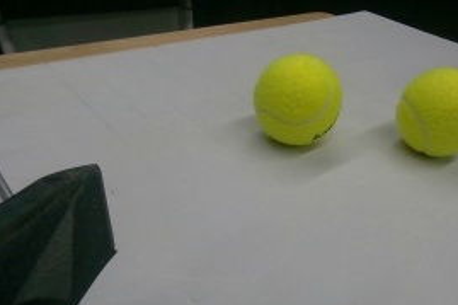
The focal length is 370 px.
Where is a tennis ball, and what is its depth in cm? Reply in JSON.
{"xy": [297, 92], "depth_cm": 25.2}
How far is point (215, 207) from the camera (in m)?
0.23
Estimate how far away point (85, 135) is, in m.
0.28
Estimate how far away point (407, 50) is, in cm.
52.8
